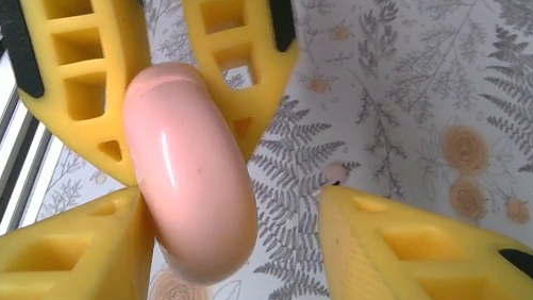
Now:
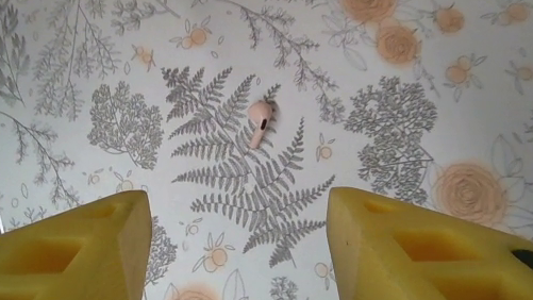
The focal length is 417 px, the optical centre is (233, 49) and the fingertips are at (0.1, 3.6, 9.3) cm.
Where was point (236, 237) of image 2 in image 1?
[255, 255]
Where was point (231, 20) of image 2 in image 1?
[351, 92]
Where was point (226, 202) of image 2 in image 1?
[264, 222]
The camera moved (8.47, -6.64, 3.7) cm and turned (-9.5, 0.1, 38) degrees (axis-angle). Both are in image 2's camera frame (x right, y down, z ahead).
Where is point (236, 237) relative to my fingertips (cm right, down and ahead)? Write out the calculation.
Match in image 1: (255, 255)
Lens distortion: small
Without the rotation = (255, 255) rotated by (9.5, -0.1, -38) degrees = (347, 127)
Disparity in x = 347 - 236 = 111 px
Pixels from centre = 347 - 233 = 114 px
Depth = (focal length × move right - pixels from centre × move ahead) / disparity = (417 × 8.47 - 114 × 3.7) / 111 = (3531.99 - 421.8) / 111 = 3110.19 / 111 = 28.0 cm
Right of the camera = (x - centre x) × depth / focal length = (236 - 233) × 28.0 / 417 = 0.2 cm
Down from the camera = (y - centre y) × depth / focal length = (237 - 49) × 28.0 / 417 = 12.6 cm
From the fingertips = (right, down, depth) - fingertips = (0.2, 12.6, 28.0) - (0.1, 3.6, 9.3) = (0.1, 9.0, 18.7) cm
Between the fingers? no
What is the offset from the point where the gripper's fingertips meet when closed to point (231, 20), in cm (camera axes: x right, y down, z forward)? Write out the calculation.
Match in image 1: (351, 92)
Lens distortion: small
Without the rotation = (351, 92) rotated by (9.5, -0.1, -38) degrees = (331, -55)
Disparity in x = 331 - 231 = 100 px
Pixels from centre = 331 - 233 = 98 px
Depth = (focal length × move right - pixels from centre × move ahead) / disparity = (417 × 8.47 - 98 × 3.7) / 100 = (3531.99 - 362.6) / 100 = 3169.39 / 100 = 31.7 cm
Right of the camera = (x - centre x) × depth / focal length = (231 - 233) × 31.7 / 417 = -0.2 cm
Down from the camera = (y - centre y) × depth / focal length = (20 - 49) × 31.7 / 417 = -2.2 cm
From the fingertips = (right, down, depth) - fingertips = (-0.2, -2.2, 31.7) - (0.1, 3.6, 9.3) = (-0.3, -5.8, 22.4) cm
Between the fingers? no
